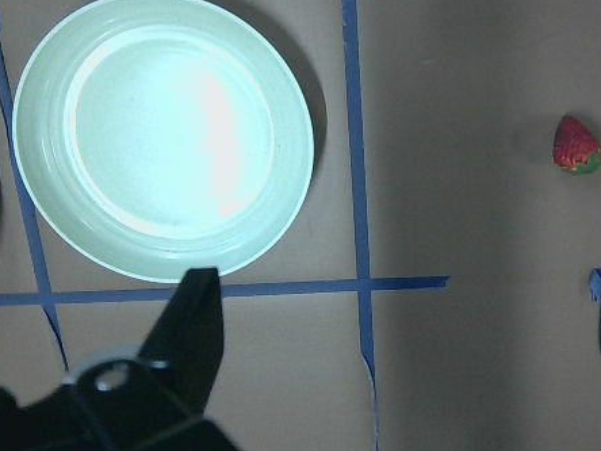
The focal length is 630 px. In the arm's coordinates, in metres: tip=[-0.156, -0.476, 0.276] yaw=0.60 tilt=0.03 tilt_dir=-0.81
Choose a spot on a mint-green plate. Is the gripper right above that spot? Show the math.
Mint-green plate: pixel (165, 137)
Where the gripper would land: (388, 92)
Offset right in the image ≈ -0.153 m
Offset up in the image ≈ -0.027 m
Image right, in the arm's axes = (cos(yaw), sin(yaw)) = (cos(0.60), sin(0.60)) = (0.825, 0.565)
Image up, in the arm's axes = (-sin(yaw), cos(yaw)) = (-0.565, 0.825)
Move = offset right × image right + offset up × image up = -0.153 × (0.825, 0.565) + (-0.027) × (-0.565, 0.825) = (-0.111, -0.109) m
Goal = tip + move = (-0.156, -0.476) + (-0.111, -0.109) = (-0.267, -0.585) m
Distance to move = √((-0.111)² + (-0.109)²) = 0.156 m
Lined up (within 0.02 m)? 0.156 ≥ 0.02, so no
